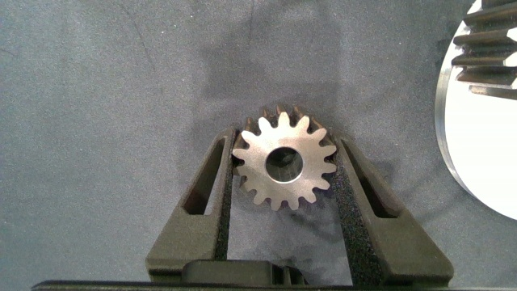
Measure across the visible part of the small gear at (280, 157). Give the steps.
Actual size ≈ 3.7 cm
Edge pixels: (241, 159), (330, 155)
Apparent size = √((330 - 241)² + (159 - 155)²) = 89 px
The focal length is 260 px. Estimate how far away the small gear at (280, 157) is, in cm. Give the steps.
Distance from the camera = focal length × actual size / apparent size = 260 × 3.7 / 89 = 10.8 cm
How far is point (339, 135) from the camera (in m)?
0.123
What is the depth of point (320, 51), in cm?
11.7
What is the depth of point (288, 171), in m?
0.120
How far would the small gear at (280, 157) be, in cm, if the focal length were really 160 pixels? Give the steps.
Distance from the camera = focal length × actual size / apparent size = 160 × 3.7 / 89 = 6.7 cm
